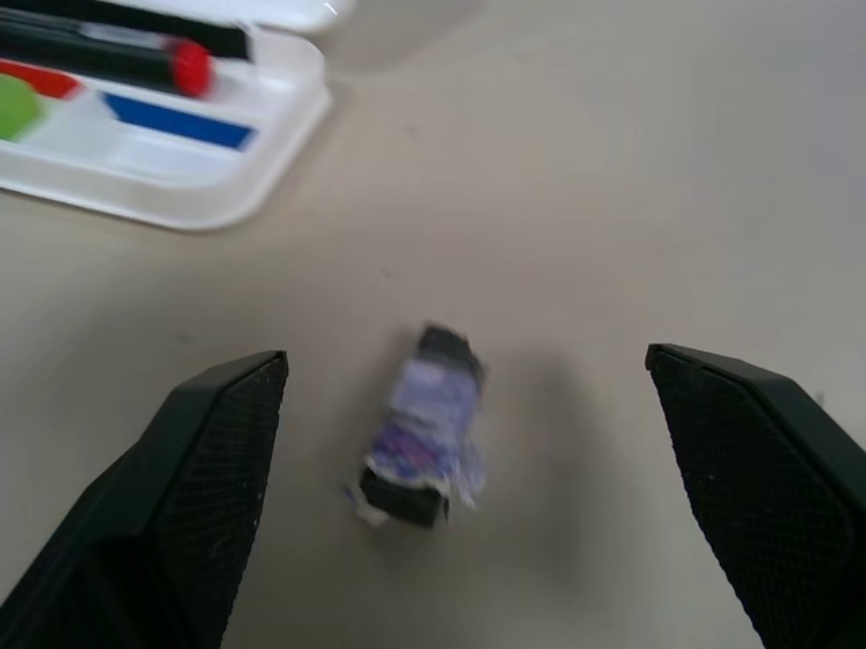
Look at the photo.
Operator: Please, the length of the purple wrapper located at (422,444) (centimetres)? Format: JSON
Robot: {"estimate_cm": 4.1}
Operator: what is distance of the purple wrapper located at (422,444) to the camera
Measure in centimetres. Format: JSON
Robot: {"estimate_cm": 11.0}
